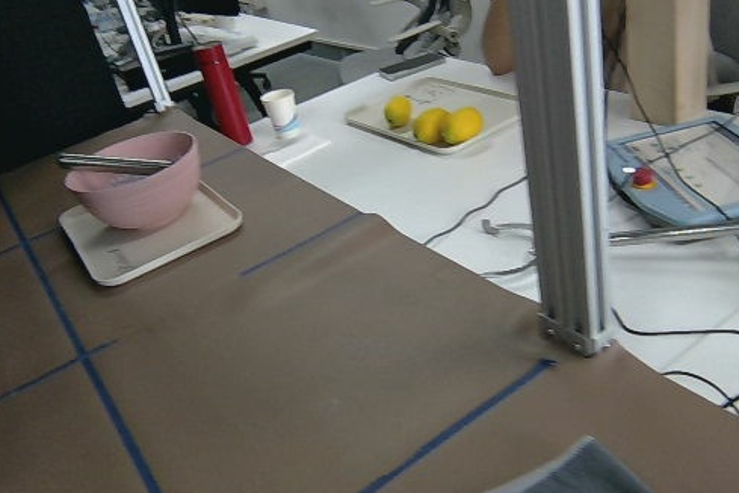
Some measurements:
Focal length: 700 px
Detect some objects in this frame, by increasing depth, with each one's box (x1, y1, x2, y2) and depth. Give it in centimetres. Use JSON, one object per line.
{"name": "pink bowl", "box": [65, 132, 201, 228], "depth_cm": 97.0}
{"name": "beige tray", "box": [59, 183, 243, 286], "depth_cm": 99.8}
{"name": "yellow lemon", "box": [443, 106, 484, 145], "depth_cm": 130.2}
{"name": "yellow lemon", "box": [413, 107, 449, 144], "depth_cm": 133.2}
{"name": "beige tray", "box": [346, 77, 520, 154], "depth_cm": 137.3}
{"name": "yellow lemon", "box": [384, 95, 413, 129], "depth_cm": 143.3}
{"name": "red bottle", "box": [193, 44, 252, 145], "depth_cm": 146.0}
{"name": "white paper cup", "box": [260, 89, 299, 139], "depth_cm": 150.6}
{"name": "smartphone", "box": [378, 53, 446, 80], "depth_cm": 178.1}

